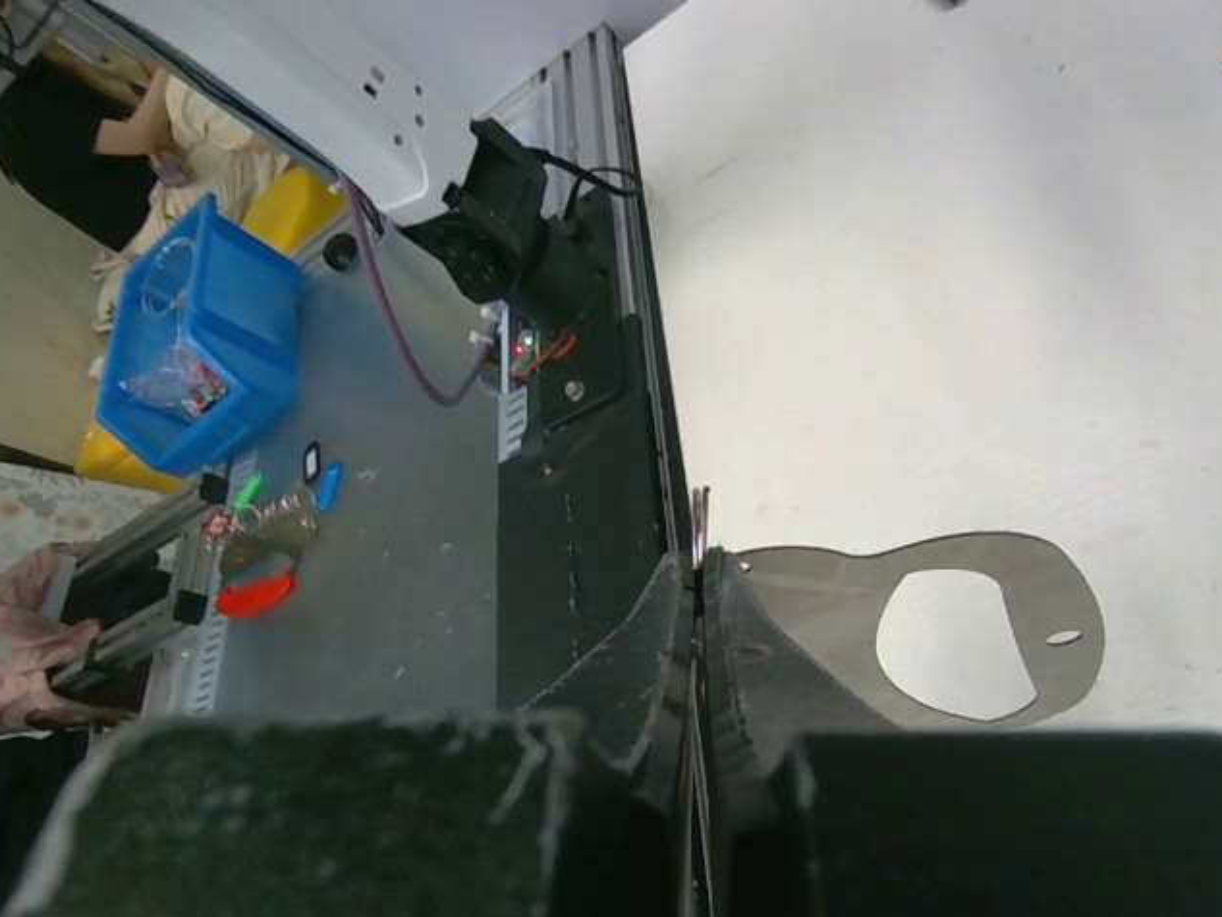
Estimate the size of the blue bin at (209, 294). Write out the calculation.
Actual size ≈ 24.2 cm
Edge pixels: (118, 439), (283, 255)
Size in the image = √((283 - 118)² + (439 - 255)²) = 247 px
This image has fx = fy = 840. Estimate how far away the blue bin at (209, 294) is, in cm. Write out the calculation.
Depth = focal length · actual size / size in the image = 840 · 24.2 / 247 = 82.3 cm
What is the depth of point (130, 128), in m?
2.104
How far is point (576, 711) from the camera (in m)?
0.078
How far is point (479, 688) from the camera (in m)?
0.518
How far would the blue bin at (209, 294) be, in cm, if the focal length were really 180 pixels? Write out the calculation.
Depth = focal length · actual size / size in the image = 180 · 24.2 / 247 = 17.6 cm
